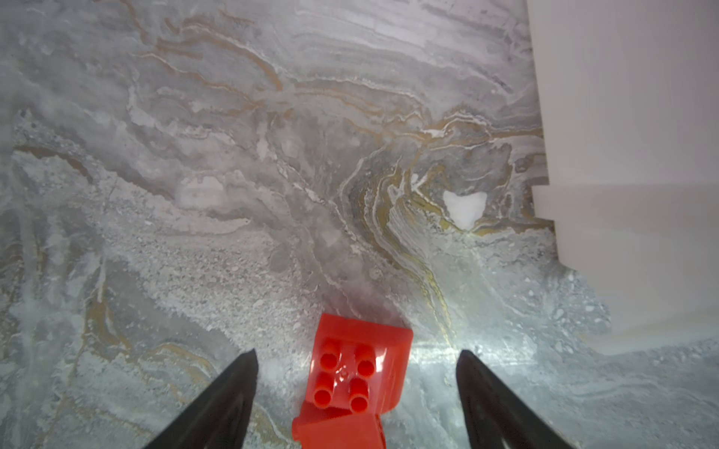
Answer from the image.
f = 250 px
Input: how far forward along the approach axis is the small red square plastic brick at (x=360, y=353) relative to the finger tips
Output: 1.3 cm in the pointing direction.
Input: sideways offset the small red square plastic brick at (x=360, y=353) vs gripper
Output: It comes to 0.3 cm to the right.
